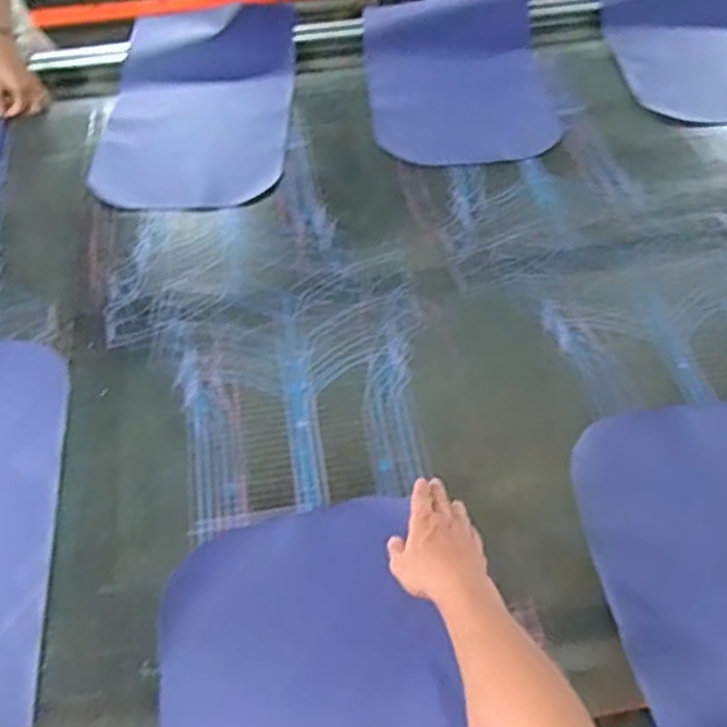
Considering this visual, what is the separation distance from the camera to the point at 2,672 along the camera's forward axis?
73.8 cm

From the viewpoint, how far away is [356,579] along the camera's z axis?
2.533 feet

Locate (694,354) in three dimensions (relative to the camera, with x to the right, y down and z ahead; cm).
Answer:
(44.3, -1.3, 96.6)

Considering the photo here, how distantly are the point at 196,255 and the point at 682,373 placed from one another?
71.8cm

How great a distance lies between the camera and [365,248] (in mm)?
1104

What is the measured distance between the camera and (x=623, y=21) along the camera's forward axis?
4.886ft

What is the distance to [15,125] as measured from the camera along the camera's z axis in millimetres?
1327

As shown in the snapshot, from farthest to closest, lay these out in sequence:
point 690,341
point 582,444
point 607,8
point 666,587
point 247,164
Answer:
point 607,8 → point 247,164 → point 690,341 → point 582,444 → point 666,587

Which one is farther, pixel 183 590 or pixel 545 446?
pixel 545 446

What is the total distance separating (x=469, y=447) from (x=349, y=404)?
0.161 metres

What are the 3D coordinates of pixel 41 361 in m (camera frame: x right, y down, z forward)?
(-0.442, -0.003, 0.978)

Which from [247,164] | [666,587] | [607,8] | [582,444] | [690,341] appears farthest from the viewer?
[607,8]

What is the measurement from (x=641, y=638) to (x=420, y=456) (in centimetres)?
30.5

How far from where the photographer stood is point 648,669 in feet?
2.352

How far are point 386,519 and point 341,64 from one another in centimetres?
99.2

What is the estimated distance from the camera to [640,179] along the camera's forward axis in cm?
116.6

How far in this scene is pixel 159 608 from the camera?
777 millimetres

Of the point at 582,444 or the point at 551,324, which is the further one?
the point at 551,324

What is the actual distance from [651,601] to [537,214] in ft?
2.025

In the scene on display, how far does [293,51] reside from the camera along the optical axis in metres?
1.401

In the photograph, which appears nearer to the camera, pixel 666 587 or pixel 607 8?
pixel 666 587

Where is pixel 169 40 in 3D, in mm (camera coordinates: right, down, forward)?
(-390, -648, 1405)

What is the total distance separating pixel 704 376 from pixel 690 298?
136mm
